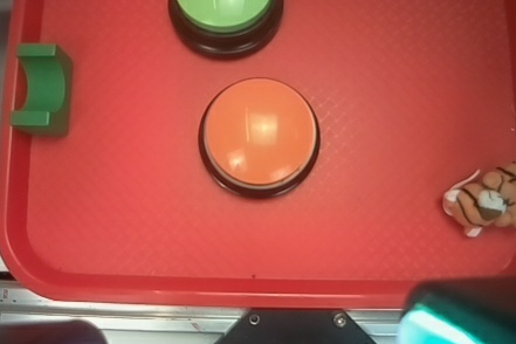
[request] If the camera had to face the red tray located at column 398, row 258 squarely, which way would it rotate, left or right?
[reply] Right.
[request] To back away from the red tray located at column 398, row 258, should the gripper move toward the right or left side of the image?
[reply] Left.
